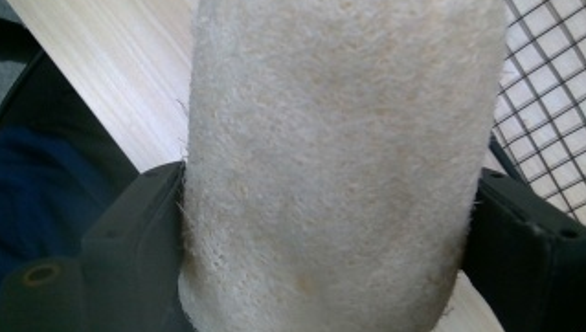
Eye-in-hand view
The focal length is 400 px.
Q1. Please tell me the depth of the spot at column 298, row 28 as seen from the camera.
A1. 6.0 cm

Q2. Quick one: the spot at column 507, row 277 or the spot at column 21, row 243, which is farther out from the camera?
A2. The spot at column 21, row 243

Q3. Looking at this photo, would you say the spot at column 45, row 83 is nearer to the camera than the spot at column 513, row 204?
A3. Nope

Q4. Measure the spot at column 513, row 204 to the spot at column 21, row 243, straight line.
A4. 39.3 cm

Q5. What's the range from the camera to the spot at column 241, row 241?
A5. 7.5 cm

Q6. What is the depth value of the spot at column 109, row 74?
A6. 27.6 cm

